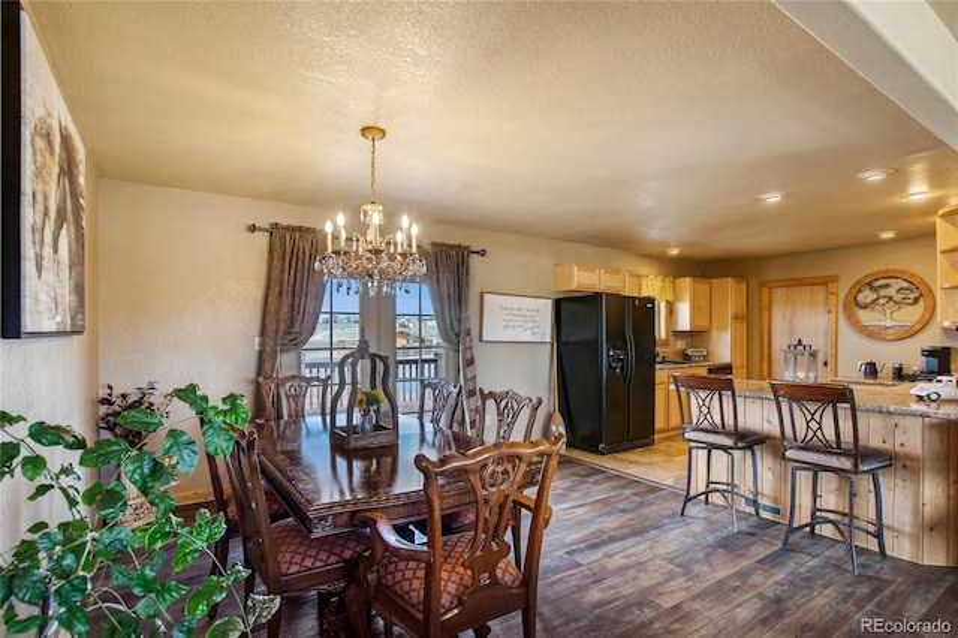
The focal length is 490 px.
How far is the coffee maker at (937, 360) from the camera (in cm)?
484.0
